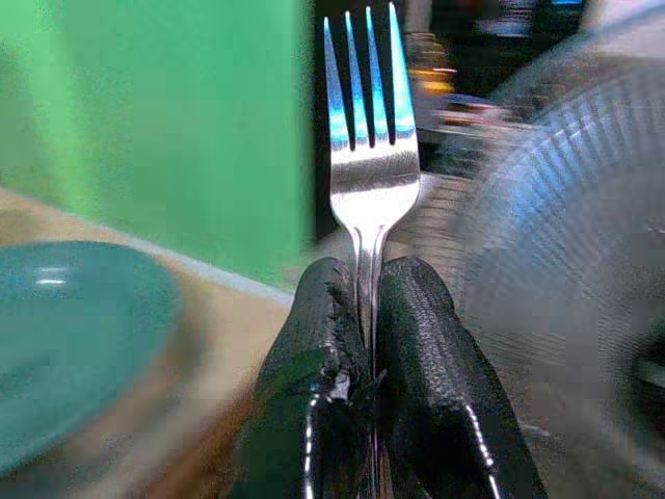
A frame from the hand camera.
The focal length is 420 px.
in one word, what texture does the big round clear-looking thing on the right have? ribbed
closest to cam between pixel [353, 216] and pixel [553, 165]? pixel [353, 216]
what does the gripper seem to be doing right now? holding up a fork
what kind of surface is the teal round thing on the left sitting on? a light tan surface
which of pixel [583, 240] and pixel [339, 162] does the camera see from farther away pixel [583, 240]
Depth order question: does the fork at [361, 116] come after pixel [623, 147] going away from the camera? no
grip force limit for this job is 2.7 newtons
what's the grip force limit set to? the grip force limit is 2.7 newtons.
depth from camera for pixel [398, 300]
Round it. 8 centimetres
